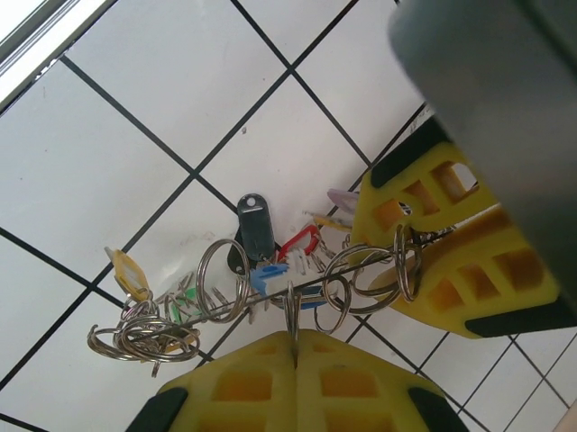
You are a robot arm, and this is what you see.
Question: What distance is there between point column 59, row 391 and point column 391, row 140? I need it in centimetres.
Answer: Approx. 30.5 centimeters

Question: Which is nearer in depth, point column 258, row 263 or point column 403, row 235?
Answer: Point column 403, row 235

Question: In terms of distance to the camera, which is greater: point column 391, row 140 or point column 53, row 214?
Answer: Point column 391, row 140

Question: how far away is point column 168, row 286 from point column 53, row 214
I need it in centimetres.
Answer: Approx. 8.5 centimeters

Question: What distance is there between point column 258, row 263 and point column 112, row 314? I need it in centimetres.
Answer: Approx. 10.5 centimeters

